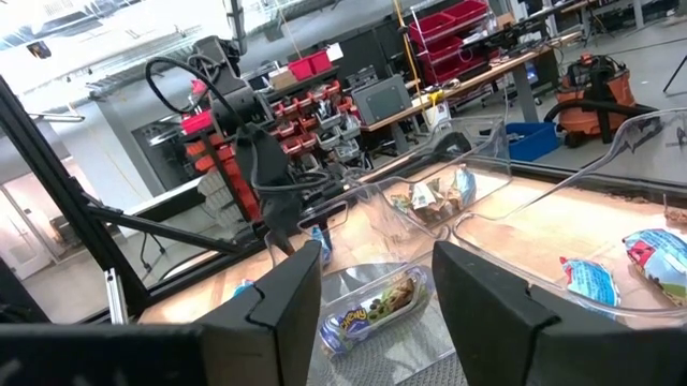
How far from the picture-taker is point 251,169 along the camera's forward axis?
0.431 meters

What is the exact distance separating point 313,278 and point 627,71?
3155 mm

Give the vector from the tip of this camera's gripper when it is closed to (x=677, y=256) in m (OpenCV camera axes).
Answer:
(0.250, 0.030, 0.159)

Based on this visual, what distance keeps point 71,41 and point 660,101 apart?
5557mm

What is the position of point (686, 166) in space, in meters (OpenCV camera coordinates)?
(0.351, -0.030, 0.353)

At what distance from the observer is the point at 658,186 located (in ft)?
1.262

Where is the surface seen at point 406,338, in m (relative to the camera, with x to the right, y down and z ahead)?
(0.060, 0.140, 0.339)

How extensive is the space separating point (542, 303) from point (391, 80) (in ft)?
7.970

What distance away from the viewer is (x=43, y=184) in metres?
0.619

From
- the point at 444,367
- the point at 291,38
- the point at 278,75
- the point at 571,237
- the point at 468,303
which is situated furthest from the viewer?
the point at 291,38

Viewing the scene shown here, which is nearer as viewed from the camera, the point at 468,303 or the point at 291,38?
the point at 468,303

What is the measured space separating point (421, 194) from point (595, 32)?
7.022m

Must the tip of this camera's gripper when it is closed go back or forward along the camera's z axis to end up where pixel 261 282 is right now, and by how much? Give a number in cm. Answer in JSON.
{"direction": "back", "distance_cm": 3.5}

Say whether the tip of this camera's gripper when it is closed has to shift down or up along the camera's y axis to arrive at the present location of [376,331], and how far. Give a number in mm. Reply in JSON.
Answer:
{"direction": "down", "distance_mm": 125}

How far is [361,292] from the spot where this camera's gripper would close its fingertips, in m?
0.296

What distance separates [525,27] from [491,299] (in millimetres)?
4057

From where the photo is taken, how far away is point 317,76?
2245mm

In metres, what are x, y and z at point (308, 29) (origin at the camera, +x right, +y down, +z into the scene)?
(-0.504, -2.303, 4.775)

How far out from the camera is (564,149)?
2.600m

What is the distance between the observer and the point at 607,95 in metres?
2.339

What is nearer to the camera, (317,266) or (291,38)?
(317,266)

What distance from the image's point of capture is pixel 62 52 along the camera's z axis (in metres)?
3.722

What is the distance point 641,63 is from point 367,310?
15.857ft

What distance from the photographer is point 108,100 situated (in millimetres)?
4655

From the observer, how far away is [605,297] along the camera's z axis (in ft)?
0.880

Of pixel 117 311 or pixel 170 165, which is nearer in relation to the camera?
pixel 117 311

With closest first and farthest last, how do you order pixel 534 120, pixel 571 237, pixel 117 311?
pixel 571 237
pixel 117 311
pixel 534 120
